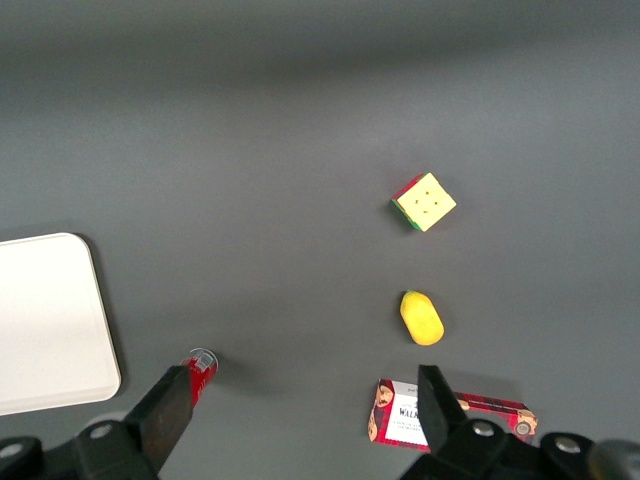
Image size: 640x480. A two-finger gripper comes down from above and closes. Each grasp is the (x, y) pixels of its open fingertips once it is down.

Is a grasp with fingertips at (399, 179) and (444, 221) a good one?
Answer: Yes

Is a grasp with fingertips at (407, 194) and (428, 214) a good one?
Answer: No

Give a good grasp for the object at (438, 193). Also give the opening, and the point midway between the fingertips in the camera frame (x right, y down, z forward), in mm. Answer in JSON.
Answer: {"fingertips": [[399, 220], [442, 183]], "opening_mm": 78, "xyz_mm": [133, -53, 534]}

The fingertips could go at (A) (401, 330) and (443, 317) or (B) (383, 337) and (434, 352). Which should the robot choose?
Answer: A

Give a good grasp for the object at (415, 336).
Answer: [[397, 325], [439, 306]]

